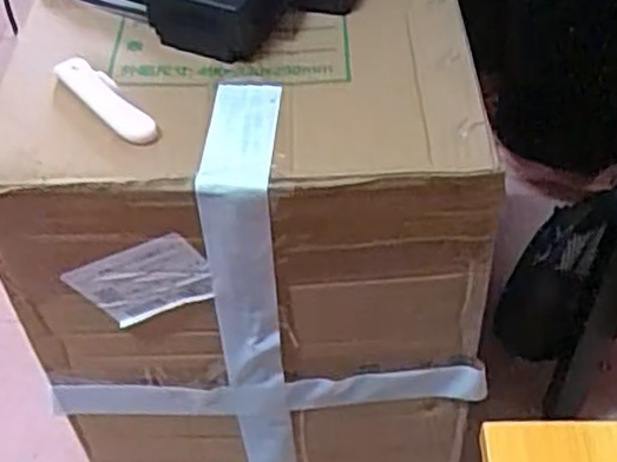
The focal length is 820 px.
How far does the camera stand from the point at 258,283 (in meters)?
0.565

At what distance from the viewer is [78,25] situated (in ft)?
1.927

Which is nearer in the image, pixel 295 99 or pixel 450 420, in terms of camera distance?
pixel 295 99

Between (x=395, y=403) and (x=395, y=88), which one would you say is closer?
(x=395, y=88)

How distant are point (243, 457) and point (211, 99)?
36.2 cm

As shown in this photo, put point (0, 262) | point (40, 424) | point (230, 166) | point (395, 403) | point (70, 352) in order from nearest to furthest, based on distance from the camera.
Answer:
1. point (230, 166)
2. point (0, 262)
3. point (70, 352)
4. point (395, 403)
5. point (40, 424)

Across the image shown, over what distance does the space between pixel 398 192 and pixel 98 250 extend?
197 mm

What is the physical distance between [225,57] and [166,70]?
4.1 cm

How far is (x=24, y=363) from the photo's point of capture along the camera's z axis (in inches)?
39.43

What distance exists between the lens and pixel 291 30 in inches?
22.53

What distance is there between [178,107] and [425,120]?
162 millimetres

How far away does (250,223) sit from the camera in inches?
20.22

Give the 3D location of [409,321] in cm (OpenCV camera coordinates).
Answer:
(7.6, 6.7, 61.8)

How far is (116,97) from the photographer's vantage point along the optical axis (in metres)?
0.523

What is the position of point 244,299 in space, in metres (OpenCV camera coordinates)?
(-0.044, 0.047, 0.577)

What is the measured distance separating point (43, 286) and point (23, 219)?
69mm

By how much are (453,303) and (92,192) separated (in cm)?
27.0

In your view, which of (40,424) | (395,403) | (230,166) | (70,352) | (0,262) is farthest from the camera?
(40,424)

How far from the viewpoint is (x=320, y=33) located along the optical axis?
1.937 ft

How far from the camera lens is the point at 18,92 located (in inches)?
21.05

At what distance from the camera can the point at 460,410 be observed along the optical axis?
73.0 cm

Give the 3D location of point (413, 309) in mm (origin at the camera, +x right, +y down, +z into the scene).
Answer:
(77, 57, 607)
